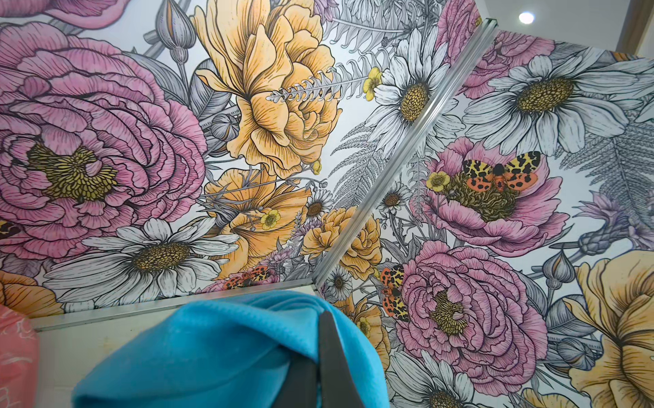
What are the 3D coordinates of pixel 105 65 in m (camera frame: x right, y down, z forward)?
(-0.285, -0.164, 0.306)

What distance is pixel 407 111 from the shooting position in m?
0.67

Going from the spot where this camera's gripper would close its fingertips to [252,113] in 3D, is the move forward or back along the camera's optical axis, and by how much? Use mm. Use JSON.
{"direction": "forward", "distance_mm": 349}

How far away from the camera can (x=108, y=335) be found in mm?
460

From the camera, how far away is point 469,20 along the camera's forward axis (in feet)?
1.95

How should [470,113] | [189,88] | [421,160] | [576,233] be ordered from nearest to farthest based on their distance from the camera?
[189,88]
[576,233]
[470,113]
[421,160]

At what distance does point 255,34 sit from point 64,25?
23.1 centimetres

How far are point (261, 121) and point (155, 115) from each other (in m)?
0.18

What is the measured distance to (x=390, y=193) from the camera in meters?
0.78

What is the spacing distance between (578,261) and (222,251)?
793 mm

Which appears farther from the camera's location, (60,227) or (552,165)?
(552,165)

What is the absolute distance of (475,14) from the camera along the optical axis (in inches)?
23.36

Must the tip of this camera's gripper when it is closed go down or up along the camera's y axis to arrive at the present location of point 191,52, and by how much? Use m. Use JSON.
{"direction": "up", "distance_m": 0.254}

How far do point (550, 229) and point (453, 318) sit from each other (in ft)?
0.98

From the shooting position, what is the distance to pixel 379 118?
0.63 metres

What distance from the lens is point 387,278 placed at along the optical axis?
0.75m

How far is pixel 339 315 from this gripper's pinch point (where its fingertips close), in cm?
1.9

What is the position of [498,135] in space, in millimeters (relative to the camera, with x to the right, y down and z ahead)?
(460, -145, 585)

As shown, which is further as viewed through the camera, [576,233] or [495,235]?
[495,235]

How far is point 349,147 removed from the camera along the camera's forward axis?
0.64 meters

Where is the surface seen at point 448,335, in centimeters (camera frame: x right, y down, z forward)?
(34.5, 34.9, 61.2)

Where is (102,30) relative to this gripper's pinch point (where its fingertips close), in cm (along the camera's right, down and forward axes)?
(-27.2, -24.6, 19.3)

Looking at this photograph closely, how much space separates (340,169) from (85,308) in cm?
65.5

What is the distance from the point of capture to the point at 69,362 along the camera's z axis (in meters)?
0.41

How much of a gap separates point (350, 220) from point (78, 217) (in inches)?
27.38

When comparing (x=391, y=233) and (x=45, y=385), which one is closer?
(x=45, y=385)

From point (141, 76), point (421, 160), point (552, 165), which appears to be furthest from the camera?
point (421, 160)
